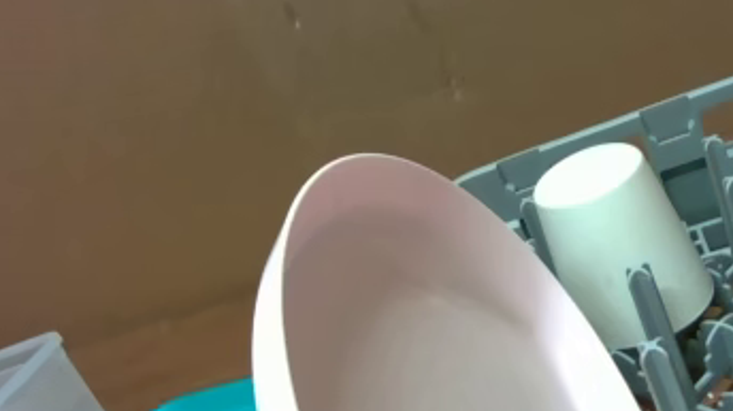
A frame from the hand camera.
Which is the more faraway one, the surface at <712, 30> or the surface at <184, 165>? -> That's the surface at <184, 165>.
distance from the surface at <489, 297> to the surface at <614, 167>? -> Approximately 11.0 centimetres.
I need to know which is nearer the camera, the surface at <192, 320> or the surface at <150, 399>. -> The surface at <150, 399> is the nearer one.
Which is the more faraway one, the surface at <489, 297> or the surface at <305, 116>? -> The surface at <305, 116> is the more distant one.
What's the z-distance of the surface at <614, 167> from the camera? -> Its depth is about 31.7 centimetres.
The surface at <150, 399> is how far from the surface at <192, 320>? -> It comes to 14.0 centimetres.
